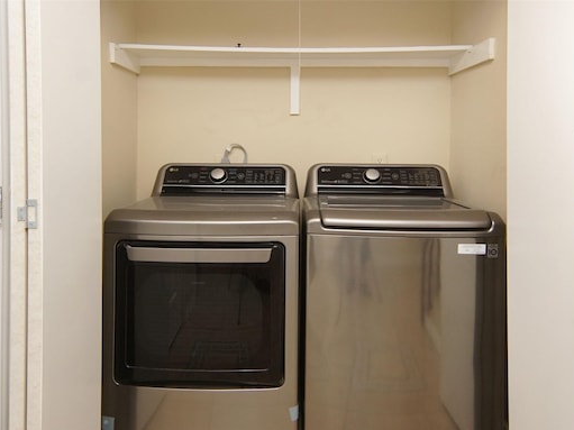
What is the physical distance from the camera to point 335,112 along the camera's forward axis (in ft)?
7.74

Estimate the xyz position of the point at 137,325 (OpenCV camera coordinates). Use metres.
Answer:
(-0.48, 0.35, 1.62)

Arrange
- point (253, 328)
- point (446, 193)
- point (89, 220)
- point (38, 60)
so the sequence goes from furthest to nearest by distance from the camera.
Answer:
point (446, 193)
point (253, 328)
point (89, 220)
point (38, 60)

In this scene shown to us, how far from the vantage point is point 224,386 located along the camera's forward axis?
1.61 meters

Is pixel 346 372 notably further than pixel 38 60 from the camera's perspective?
Yes

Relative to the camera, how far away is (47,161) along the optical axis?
112cm

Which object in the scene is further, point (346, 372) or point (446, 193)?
point (446, 193)

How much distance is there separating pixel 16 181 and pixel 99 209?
37cm

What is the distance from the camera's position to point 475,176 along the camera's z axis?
2028 millimetres

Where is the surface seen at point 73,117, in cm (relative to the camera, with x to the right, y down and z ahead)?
(-53, -24, 125)

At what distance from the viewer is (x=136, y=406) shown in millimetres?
1610

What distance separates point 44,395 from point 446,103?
1.99m

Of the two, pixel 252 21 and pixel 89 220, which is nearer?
pixel 89 220

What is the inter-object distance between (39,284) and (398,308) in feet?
3.37

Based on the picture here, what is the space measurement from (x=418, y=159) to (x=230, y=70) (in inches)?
38.2

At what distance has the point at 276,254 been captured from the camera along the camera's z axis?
1588 mm

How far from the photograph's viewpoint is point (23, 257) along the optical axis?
1.11 meters

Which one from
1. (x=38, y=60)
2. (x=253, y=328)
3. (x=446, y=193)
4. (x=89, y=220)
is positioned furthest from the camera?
(x=446, y=193)

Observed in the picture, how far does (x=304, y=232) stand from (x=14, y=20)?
3.22 ft

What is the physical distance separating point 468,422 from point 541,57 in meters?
1.11

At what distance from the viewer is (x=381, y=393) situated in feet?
5.25

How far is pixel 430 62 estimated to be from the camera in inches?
89.3

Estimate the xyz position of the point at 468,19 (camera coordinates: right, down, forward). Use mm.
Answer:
(756, -812, 2102)
